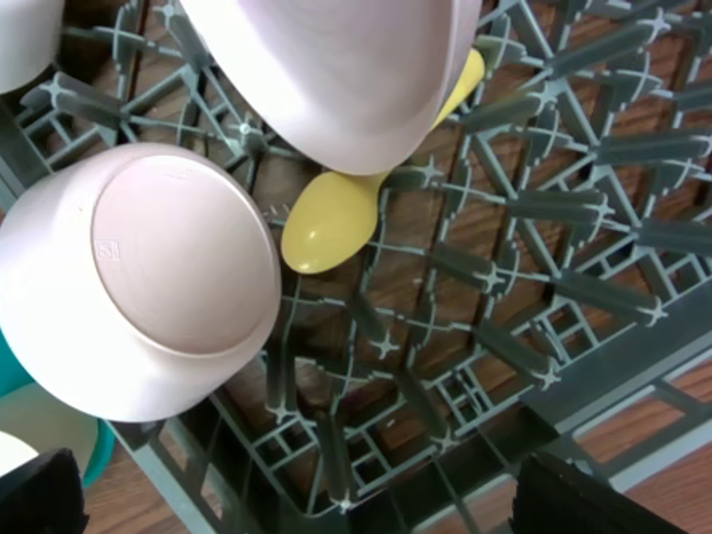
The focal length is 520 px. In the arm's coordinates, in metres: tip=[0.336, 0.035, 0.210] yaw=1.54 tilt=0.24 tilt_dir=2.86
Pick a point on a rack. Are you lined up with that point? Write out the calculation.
Rack: at (623, 241)
Where the gripper would land: (279, 307)
Offset right in the image ≈ 0.200 m
Offset up in the image ≈ 0.021 m
Image right, in the arm's axes = (cos(yaw), sin(yaw)) = (cos(1.54), sin(1.54)) = (0.031, 1.000)
Image up, in the arm's axes = (-sin(yaw), cos(yaw)) = (-1.000, 0.031)
Move = offset right * image right + offset up * image up = 0.200 * (0.031, 1.000) + 0.021 * (-1.000, 0.031) = (-0.015, 0.201) m
New position = tip + move = (0.336, 0.035) + (-0.015, 0.201) = (0.321, 0.236) m
Distance to move = sqrt((-0.015)^2 + 0.201^2) = 0.202 m
Lined up (within 0.02 m)? 0.202 >= 0.02, so no
